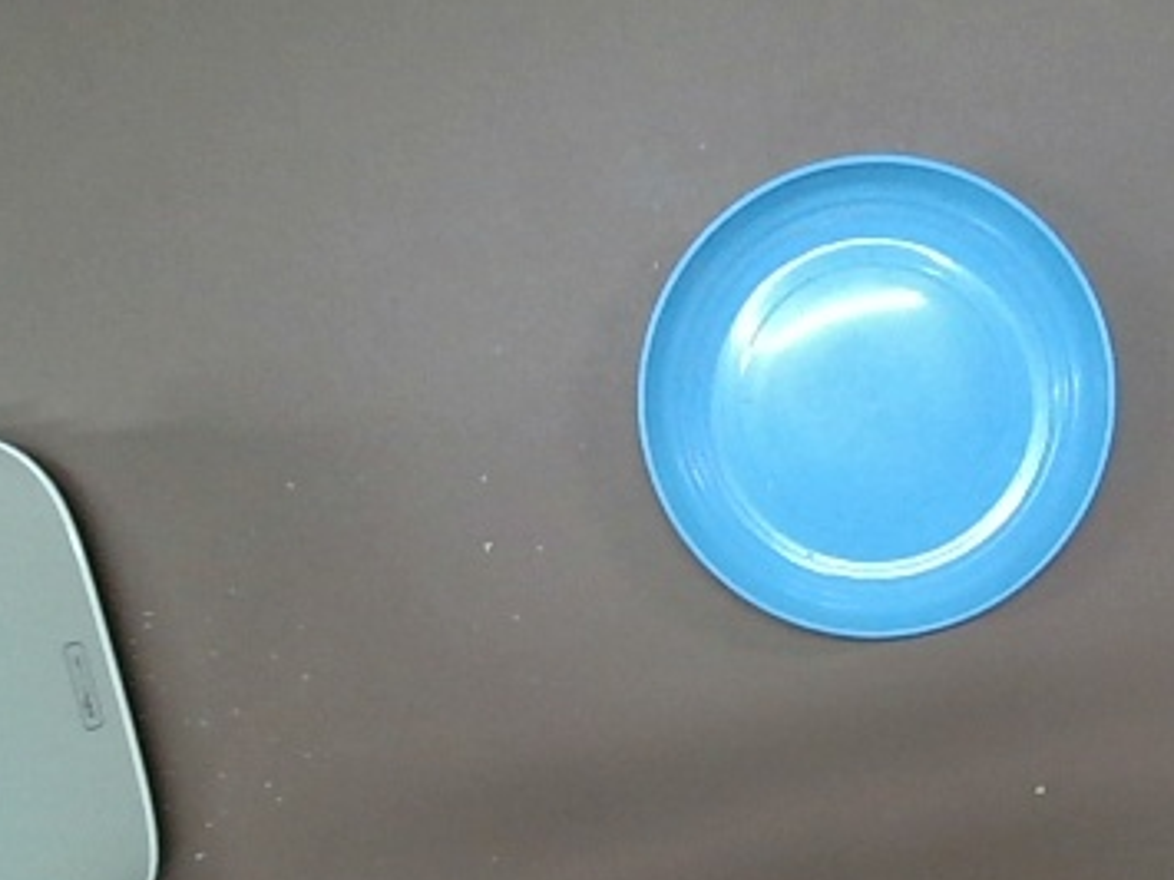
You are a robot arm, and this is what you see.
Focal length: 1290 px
Operator: Can you confirm whether the blue plate located at (878,372) is narrower than 0.4 m?
Robot: Yes
Operator: In which horizontal direction must the blue plate located at (878,372) be translated to be centred in the frame?
Robot: left
